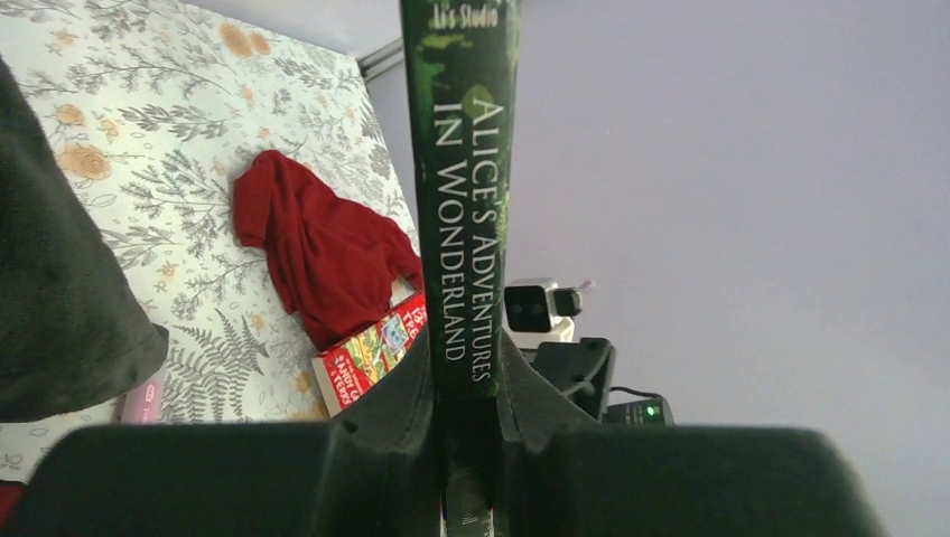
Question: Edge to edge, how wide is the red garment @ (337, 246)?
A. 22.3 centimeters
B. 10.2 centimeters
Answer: A.

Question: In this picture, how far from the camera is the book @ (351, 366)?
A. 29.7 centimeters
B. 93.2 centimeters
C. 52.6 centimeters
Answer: C.

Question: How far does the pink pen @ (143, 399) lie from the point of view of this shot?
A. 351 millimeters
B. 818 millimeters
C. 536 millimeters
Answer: A.

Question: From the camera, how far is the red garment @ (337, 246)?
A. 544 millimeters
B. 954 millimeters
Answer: A.

